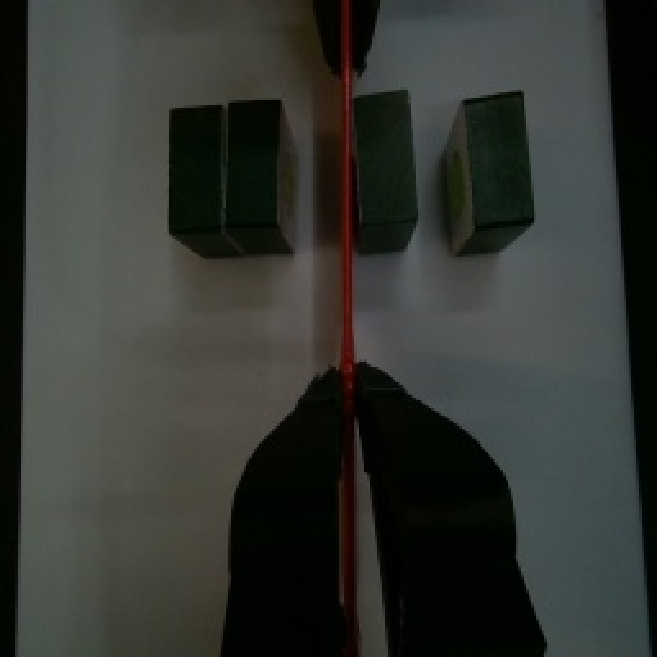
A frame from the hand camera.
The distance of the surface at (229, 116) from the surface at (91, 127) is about 0.094 m.
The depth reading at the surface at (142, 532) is 0.180 m.
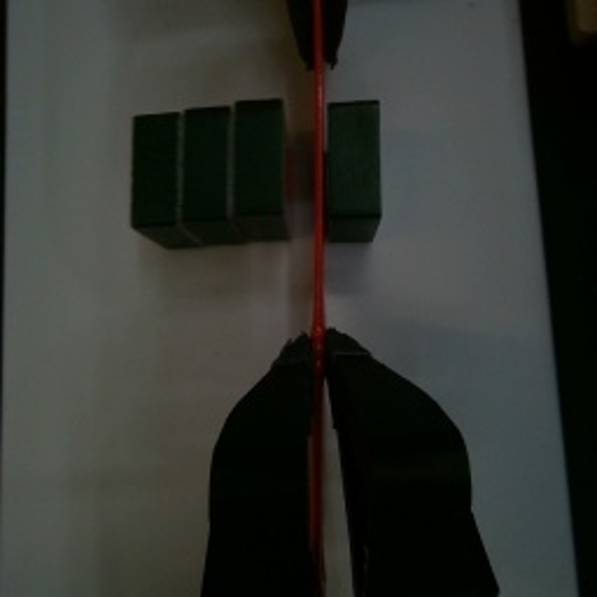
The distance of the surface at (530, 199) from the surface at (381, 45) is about 0.094 m.
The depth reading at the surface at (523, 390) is 0.170 m.
